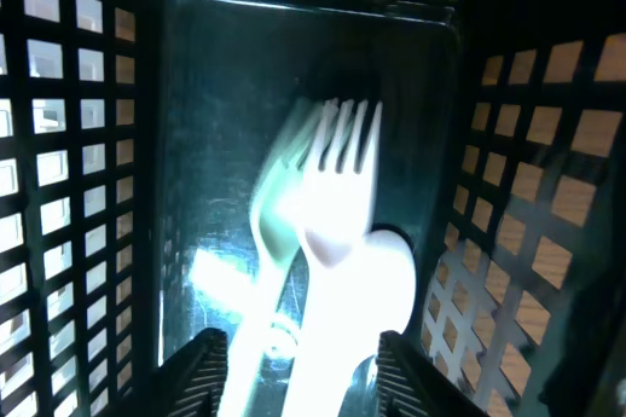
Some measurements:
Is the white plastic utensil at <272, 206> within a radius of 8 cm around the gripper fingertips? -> Yes
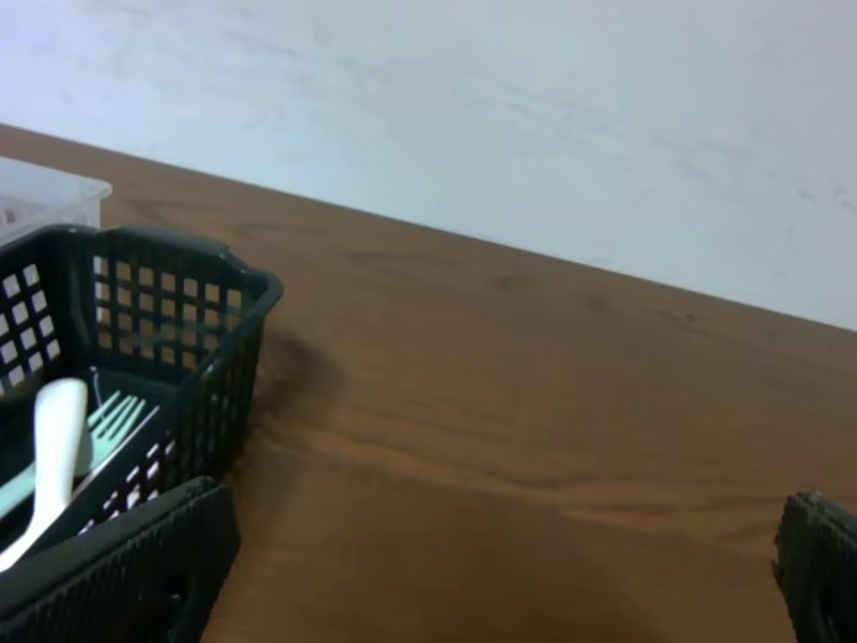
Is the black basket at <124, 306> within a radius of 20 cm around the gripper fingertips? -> No
